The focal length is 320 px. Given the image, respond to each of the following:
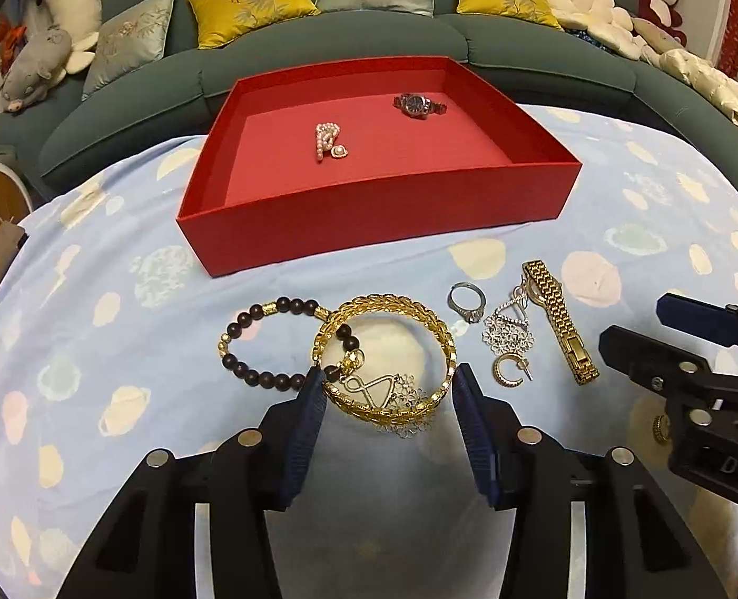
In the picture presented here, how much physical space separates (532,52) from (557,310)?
3.022 feet

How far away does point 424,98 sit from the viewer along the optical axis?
272 millimetres

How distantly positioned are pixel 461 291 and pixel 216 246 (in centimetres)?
13.6

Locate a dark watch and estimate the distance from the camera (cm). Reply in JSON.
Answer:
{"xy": [419, 105], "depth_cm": 27.5}

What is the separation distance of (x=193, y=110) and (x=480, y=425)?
0.933 meters

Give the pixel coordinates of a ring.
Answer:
(466, 301)

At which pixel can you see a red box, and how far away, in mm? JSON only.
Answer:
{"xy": [380, 220], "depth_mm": 174}

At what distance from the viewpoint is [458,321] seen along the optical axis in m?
0.162

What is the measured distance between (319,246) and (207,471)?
136 mm

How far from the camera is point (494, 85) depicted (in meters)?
0.722

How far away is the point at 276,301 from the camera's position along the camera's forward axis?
0.558 ft

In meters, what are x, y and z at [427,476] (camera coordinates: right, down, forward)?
(0.024, 0.075, 0.121)

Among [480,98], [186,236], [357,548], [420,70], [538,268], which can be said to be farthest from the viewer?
[420,70]

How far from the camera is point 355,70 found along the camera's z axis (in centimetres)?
29.1

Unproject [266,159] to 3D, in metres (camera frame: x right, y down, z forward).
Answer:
(-0.089, -0.120, 0.253)

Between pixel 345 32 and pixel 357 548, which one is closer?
pixel 357 548

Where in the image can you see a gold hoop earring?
(509, 370)

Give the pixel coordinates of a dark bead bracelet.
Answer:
(264,341)

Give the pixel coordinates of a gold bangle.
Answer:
[385,357]

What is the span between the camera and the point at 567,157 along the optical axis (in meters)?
0.171

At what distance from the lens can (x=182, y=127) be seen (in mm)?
698

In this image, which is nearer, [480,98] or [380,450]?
[380,450]

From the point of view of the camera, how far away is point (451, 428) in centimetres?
13.2
